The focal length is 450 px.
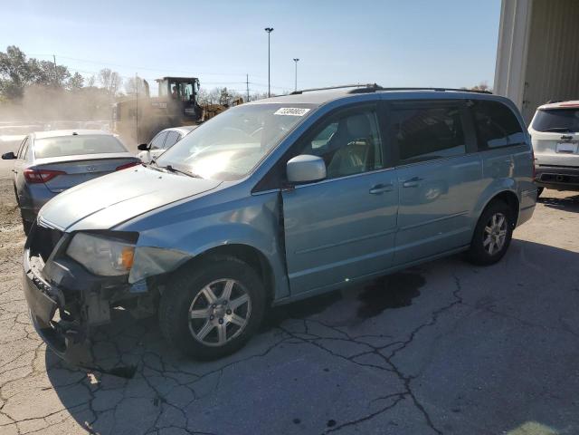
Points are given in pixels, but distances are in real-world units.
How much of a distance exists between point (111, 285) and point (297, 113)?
1878 millimetres

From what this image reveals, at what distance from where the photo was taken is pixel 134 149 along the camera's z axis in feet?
60.3

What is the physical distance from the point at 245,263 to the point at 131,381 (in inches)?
42.6

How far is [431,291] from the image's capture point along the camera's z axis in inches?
172

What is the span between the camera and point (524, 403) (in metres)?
2.68

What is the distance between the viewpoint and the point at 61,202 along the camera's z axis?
3449 mm

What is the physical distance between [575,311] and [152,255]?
3531mm

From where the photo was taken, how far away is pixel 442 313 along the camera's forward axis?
3896 mm

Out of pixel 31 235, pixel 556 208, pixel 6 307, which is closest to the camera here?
pixel 31 235

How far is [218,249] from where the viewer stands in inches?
122

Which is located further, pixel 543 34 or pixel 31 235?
pixel 543 34

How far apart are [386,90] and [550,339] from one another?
8.00ft

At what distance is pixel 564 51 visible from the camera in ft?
45.8

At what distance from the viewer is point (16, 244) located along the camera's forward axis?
246 inches

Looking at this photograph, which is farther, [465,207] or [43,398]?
[465,207]

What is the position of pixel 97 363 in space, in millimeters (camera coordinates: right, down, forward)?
(-1352, 1027, 3170)

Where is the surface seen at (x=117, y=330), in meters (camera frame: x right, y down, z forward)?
(-1.39, 0.91, 3.64)

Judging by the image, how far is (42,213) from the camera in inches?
136

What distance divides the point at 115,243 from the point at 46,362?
119 cm

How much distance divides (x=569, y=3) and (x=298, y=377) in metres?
15.4

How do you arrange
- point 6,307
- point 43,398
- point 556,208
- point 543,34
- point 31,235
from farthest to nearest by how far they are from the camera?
1. point 543,34
2. point 556,208
3. point 6,307
4. point 31,235
5. point 43,398

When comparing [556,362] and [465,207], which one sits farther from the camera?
[465,207]

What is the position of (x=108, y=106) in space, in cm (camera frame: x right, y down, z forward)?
(-1963, -1199, 4878)
